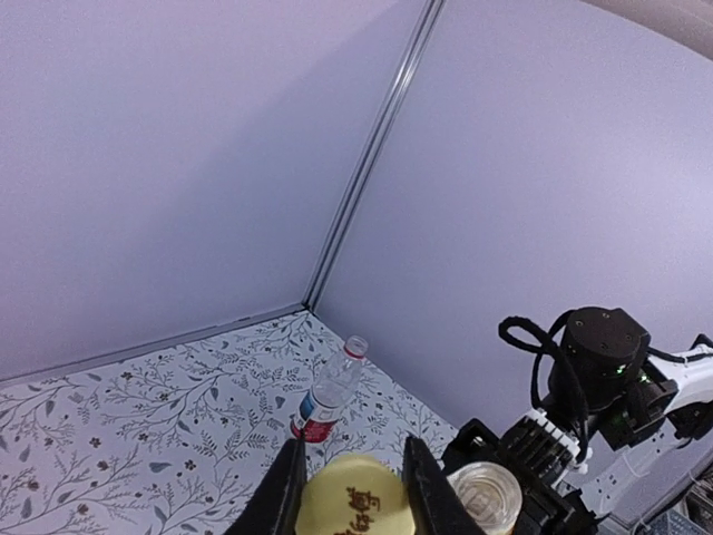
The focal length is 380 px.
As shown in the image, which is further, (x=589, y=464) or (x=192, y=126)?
(x=589, y=464)

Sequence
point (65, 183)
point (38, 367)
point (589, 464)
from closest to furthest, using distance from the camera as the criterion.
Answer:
point (65, 183)
point (38, 367)
point (589, 464)

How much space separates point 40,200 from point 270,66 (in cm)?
39.3

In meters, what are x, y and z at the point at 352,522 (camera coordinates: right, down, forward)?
(0.000, 0.058, 0.072)

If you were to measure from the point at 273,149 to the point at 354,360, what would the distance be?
39.2cm

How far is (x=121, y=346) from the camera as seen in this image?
58.7 cm

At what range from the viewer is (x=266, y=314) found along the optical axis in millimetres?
877

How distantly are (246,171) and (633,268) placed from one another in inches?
28.79

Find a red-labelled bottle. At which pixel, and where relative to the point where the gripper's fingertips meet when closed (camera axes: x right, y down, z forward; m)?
(326, 395), offset (-0.037, 0.134, 0.417)

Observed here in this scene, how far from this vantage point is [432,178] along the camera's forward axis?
80.3 cm

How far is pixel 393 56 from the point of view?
756 millimetres

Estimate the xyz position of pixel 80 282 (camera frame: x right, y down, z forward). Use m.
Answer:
(-0.406, 0.030, 0.468)

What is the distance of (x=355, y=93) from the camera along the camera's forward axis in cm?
73.3

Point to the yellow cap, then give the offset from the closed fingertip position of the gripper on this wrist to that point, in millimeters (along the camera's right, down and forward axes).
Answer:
(353,495), offset (0, 2, -17)

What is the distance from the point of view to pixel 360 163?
87.3 cm

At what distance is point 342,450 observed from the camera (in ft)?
1.955

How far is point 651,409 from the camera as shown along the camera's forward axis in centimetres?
23.2

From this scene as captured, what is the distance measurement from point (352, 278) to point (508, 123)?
1.698 ft
